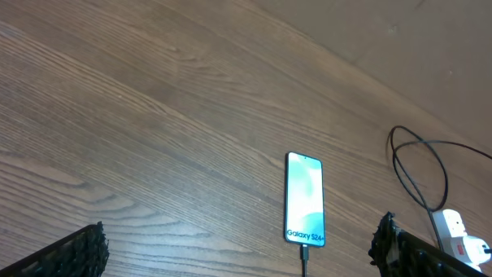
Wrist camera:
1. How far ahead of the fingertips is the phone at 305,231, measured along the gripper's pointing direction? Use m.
0.254 metres
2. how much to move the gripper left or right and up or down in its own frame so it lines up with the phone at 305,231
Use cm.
Right 11.9 centimetres, then down 24.1 centimetres
